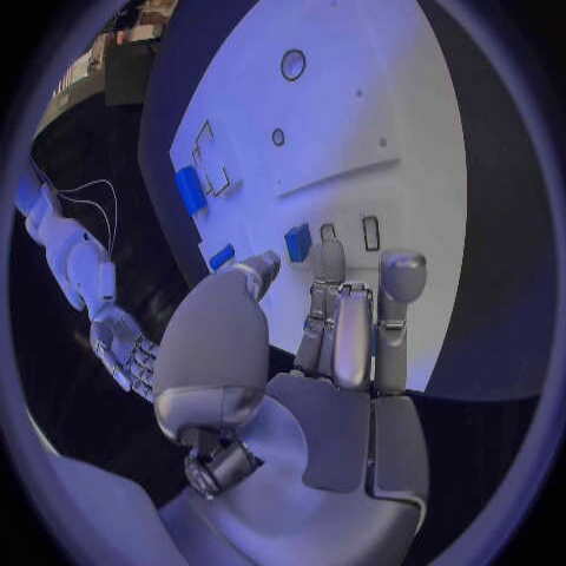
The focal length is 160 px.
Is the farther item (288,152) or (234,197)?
(234,197)

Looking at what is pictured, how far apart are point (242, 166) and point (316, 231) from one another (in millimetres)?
92

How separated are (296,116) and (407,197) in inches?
3.44

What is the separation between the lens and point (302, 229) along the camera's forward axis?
0.13 metres

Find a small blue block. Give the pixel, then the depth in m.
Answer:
(298, 242), 0.123 m

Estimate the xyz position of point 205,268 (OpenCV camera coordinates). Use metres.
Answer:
(-0.167, -0.027, 0.314)

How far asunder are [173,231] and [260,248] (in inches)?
11.87

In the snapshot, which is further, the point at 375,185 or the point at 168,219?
the point at 168,219

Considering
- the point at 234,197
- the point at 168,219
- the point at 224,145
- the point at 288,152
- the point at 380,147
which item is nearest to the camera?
the point at 380,147

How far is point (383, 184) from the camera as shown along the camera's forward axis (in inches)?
3.36

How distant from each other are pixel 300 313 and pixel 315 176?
13.1cm

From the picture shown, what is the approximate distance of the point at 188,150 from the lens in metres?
0.17

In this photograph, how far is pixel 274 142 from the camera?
4.34 inches

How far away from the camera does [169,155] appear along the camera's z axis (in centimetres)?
21.2

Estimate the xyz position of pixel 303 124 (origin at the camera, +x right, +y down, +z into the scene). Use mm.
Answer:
(13, -90, 92)

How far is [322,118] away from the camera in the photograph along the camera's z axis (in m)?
0.08

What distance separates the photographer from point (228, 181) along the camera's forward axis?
14.1 centimetres

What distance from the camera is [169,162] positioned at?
22.2 centimetres
